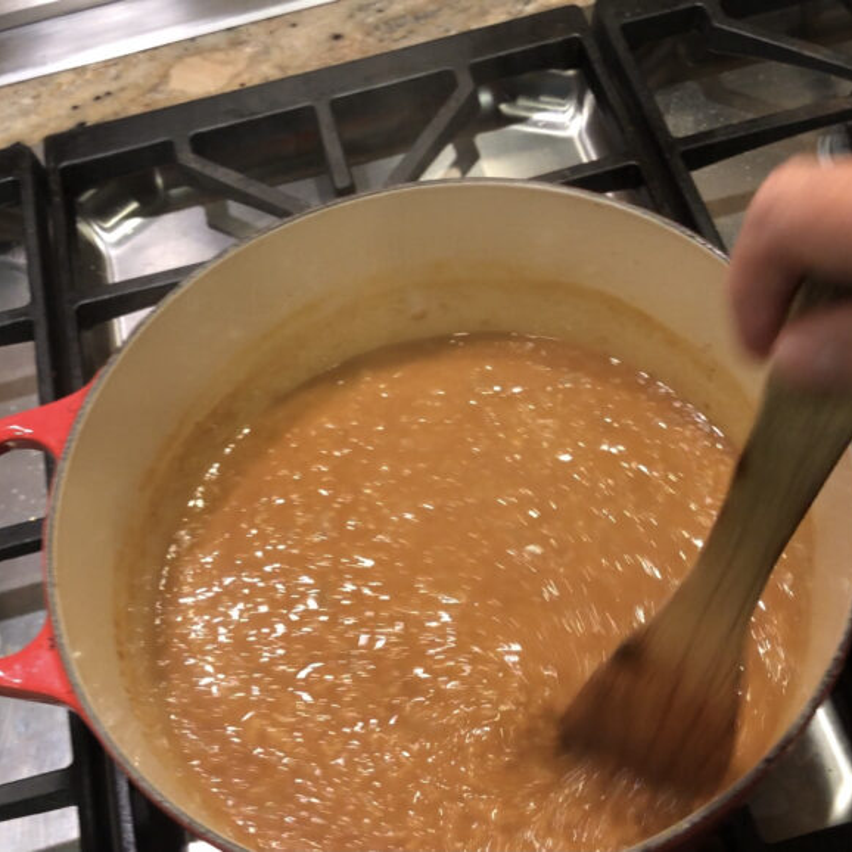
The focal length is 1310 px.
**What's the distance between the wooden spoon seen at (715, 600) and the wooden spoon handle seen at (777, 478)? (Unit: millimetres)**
65

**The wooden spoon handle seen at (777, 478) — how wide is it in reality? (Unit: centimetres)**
2.2

